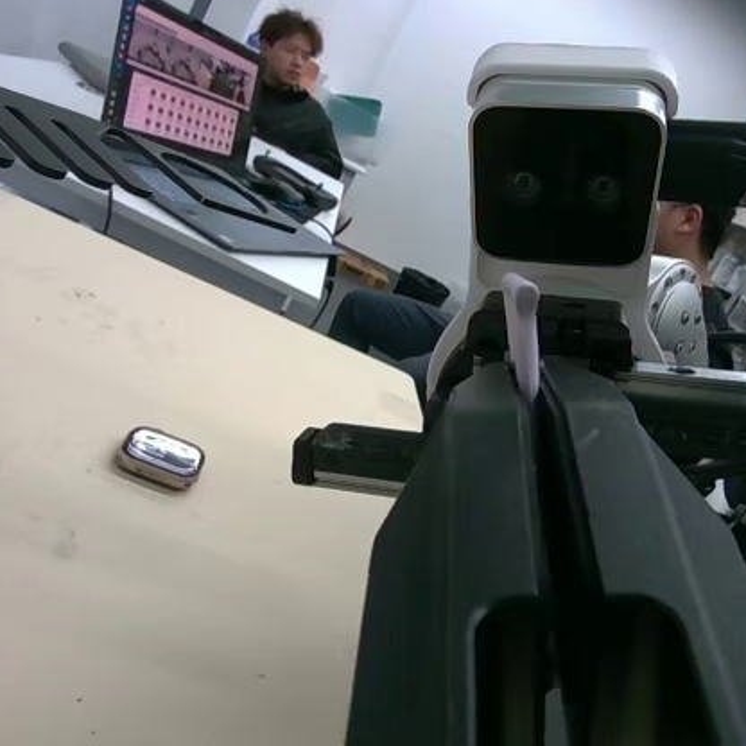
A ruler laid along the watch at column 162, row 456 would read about 4.1 cm.
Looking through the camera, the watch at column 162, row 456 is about 35.7 cm away.
